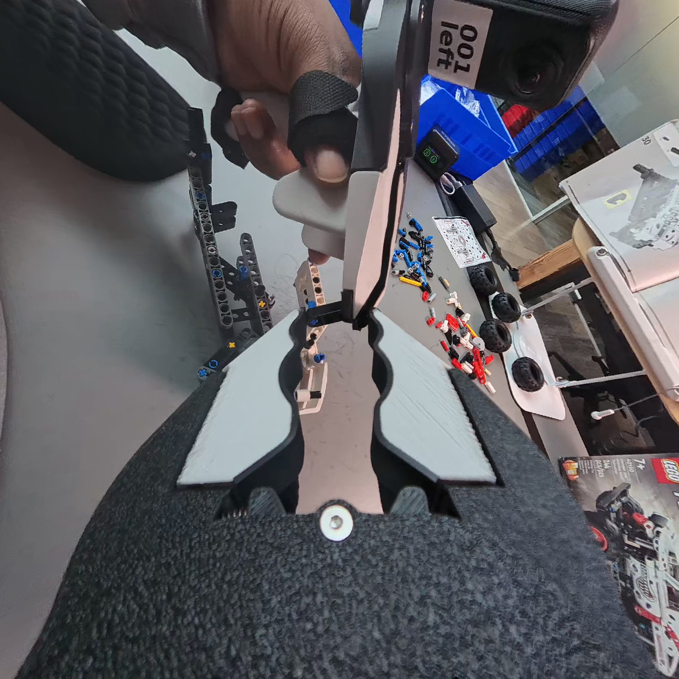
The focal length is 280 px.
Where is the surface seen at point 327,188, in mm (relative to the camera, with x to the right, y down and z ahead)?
(-6, -73, 138)

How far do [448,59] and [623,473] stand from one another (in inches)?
19.69

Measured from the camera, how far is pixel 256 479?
0.212 feet

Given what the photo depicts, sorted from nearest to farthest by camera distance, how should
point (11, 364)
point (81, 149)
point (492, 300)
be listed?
point (11, 364) → point (81, 149) → point (492, 300)

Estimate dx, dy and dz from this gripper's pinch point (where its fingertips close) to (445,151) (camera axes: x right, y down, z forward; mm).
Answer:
(199, -340, 383)

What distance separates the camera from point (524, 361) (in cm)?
44.8

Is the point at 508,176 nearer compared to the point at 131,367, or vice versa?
the point at 131,367

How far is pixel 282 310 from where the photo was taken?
0.891 ft

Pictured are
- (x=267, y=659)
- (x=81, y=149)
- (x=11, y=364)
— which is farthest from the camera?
(x=81, y=149)

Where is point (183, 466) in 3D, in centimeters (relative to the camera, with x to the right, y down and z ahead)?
(-3.6, 2.9, 6.5)

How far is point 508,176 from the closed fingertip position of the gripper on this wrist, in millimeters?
4730

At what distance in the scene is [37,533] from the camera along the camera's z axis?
0.143 m

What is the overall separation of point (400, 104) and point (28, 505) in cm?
27.3

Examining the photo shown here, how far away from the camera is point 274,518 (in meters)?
0.052

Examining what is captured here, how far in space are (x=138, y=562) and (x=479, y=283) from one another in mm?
537

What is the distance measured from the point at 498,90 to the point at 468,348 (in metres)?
0.321

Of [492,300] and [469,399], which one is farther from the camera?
[492,300]

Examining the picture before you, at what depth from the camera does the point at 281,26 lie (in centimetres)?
12.9

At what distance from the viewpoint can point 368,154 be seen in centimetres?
11.9

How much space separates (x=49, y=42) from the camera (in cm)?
21.7

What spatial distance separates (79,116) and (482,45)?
0.278m

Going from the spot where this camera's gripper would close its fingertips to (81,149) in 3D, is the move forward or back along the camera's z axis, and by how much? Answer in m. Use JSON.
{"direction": "forward", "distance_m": 0.062}

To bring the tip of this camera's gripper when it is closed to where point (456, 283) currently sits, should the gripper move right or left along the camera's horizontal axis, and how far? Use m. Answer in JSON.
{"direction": "right", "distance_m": 0.196}

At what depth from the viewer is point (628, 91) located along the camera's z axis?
2952 millimetres

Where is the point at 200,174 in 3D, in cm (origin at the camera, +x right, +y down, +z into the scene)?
(-9.4, -11.1, 19.2)

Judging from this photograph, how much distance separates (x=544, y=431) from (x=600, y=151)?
490.5cm
